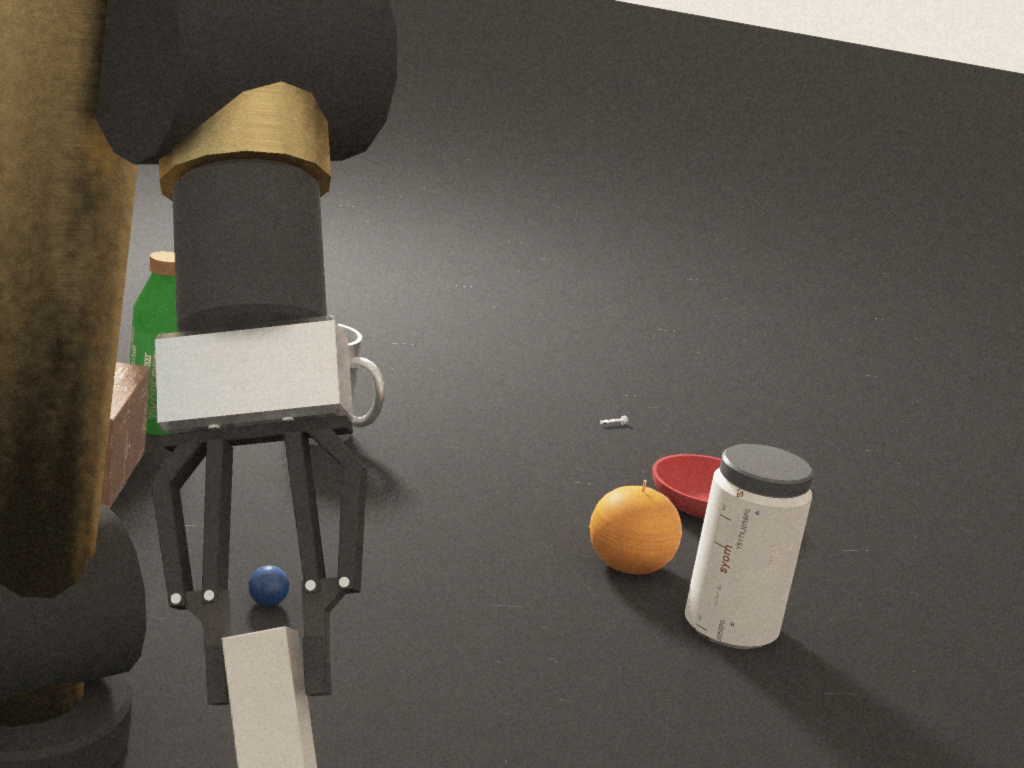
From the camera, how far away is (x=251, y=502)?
50.82 inches

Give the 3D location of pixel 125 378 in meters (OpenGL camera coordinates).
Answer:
(-0.331, 0.005, -1.290)

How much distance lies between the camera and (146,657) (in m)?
1.045

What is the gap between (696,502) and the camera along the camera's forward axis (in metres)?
1.363

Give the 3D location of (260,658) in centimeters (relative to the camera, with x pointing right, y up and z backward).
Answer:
(-10.9, -11.9, -65.5)

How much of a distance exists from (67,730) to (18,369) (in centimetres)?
23.6

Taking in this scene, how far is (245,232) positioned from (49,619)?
31.0 cm

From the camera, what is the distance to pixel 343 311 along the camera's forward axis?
1.799 metres

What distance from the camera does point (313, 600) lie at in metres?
0.667

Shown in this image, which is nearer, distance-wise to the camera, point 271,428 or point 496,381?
point 271,428

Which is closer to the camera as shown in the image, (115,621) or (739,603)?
(115,621)

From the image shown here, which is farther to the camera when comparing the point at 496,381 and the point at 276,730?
the point at 496,381

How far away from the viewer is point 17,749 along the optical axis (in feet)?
2.861

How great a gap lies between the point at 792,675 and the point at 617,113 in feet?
7.689

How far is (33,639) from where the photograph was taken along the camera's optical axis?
33.91 inches

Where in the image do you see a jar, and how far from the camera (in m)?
[749, 545], 1.142 m

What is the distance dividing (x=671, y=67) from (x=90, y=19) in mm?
3561

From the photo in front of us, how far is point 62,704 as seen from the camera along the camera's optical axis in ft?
2.976
